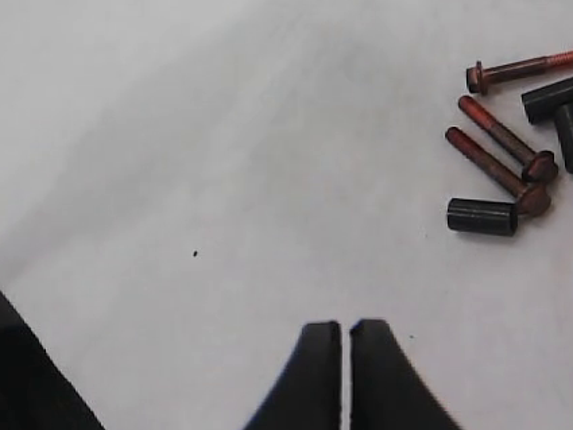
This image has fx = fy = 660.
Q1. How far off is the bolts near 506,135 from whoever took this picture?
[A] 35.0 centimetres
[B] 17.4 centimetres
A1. A

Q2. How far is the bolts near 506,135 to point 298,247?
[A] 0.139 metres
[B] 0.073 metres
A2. A

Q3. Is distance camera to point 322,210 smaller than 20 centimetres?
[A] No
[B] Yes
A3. A

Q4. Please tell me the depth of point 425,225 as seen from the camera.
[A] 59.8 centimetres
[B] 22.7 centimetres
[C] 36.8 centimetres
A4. C

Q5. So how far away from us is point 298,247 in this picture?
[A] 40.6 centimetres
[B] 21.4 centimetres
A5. A

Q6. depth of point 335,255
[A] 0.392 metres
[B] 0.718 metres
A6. A

